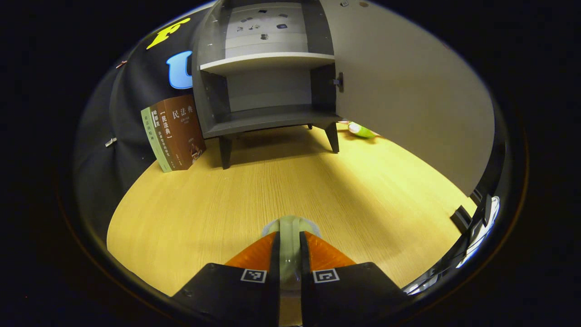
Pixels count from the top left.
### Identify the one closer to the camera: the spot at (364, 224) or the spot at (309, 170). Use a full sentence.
Depth-wise, of the spot at (364, 224) and the spot at (309, 170), the nearer is the spot at (364, 224).

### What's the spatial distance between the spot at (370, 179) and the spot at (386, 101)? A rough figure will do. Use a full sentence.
The real-world distance between the spot at (370, 179) and the spot at (386, 101) is approximately 8 in.

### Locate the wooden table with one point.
(254, 190)

